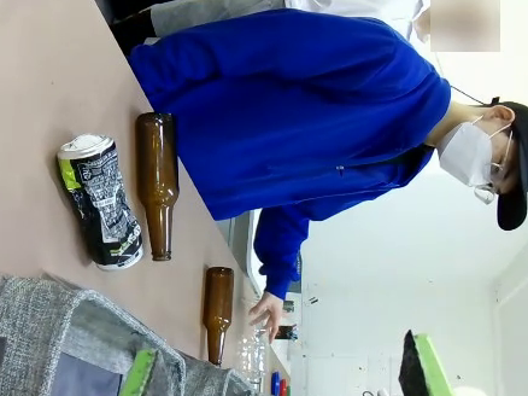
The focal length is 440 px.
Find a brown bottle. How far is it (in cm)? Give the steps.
Location: (154, 127)
Edges: (155, 113), (161, 260)
Apparent size = sqrt((161 - 155)**2 + (260 - 113)**2) = 147 px
Actual size ~ 19.1 cm
Distance = focal length * actual size / apparent size = 440 * 19.1 / 147 = 57.2 cm
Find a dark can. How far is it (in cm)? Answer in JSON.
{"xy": [88, 159], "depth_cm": 38.2}
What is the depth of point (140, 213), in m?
0.572
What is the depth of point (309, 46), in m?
0.629
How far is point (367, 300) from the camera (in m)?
3.512
